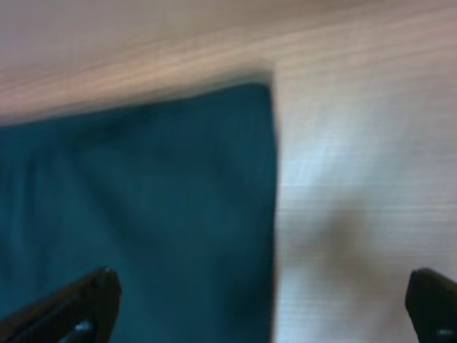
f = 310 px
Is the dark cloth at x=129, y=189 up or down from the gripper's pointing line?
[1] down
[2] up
[1]

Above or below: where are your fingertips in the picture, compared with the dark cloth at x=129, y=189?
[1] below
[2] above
[1]

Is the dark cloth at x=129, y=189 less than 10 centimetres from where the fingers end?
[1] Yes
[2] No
[2]

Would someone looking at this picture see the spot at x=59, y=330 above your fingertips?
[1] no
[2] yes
[1]

